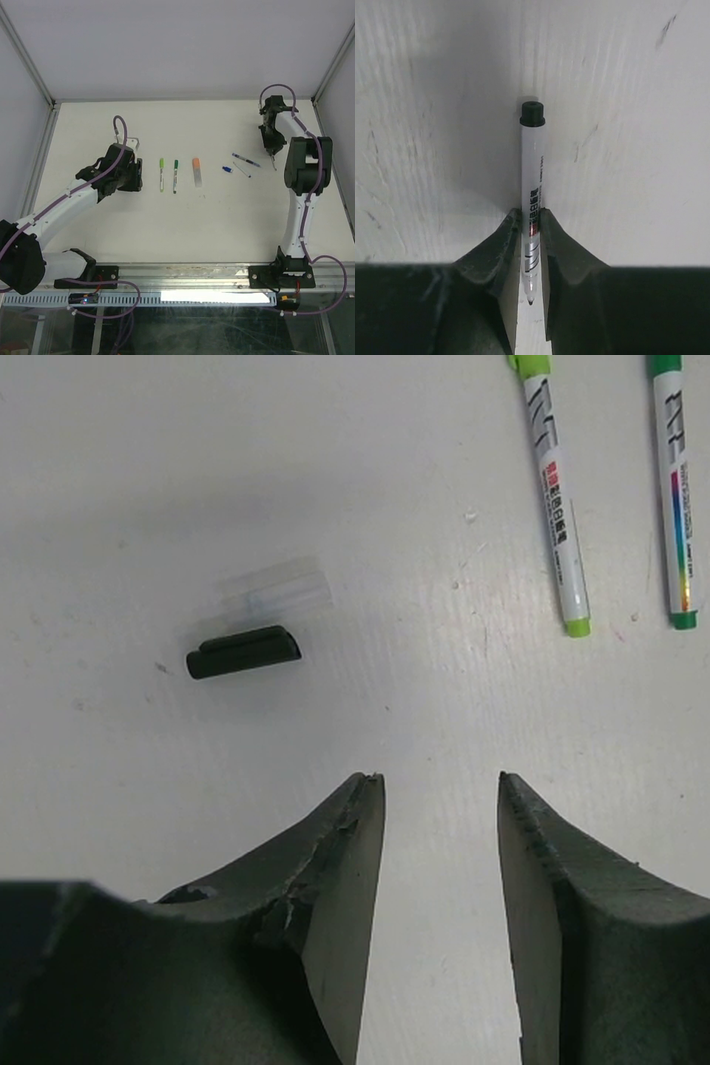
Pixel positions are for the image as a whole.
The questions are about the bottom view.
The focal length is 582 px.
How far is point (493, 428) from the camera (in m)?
0.224
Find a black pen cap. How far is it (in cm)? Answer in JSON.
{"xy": [244, 651], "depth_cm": 21.9}
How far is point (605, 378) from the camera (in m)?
0.226
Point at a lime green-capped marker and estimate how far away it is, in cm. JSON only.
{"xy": [553, 497], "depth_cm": 22.5}
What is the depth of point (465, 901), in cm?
26.3
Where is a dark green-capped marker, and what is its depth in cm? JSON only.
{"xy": [673, 487], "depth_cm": 23.0}
